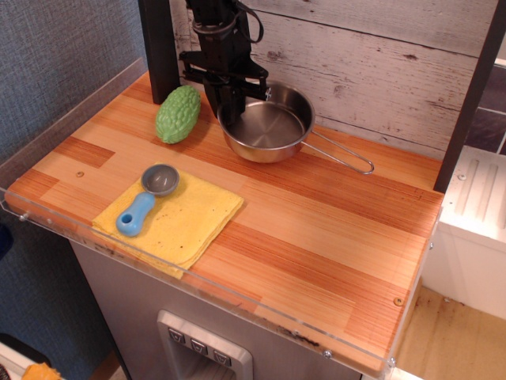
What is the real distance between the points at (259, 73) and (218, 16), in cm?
6.4
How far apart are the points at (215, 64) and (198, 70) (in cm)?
4.4
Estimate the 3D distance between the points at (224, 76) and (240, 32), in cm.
5.0
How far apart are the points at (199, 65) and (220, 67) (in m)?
0.027
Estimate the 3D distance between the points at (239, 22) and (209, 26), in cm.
3.3
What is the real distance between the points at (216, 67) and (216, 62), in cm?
0.7
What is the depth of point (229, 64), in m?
0.460
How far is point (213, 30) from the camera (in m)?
0.428
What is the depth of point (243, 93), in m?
0.479
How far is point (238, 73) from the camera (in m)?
0.458
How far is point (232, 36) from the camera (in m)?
0.448
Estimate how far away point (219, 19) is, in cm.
42.6
